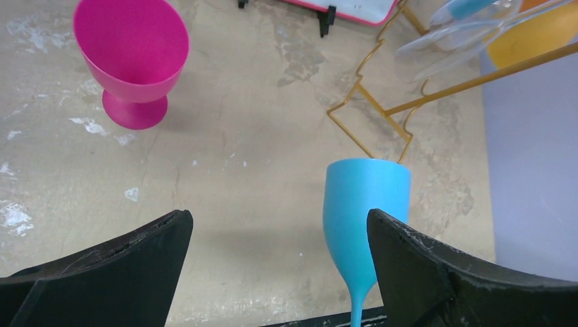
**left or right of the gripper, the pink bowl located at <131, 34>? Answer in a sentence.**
Compared with the jaws, the pink bowl located at <131, 34> is off to the left.

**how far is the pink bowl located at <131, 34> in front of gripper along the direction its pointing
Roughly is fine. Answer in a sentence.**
Looking down the gripper's axis, the fingertips are behind the pink bowl located at <131, 34> by 20 centimeters.

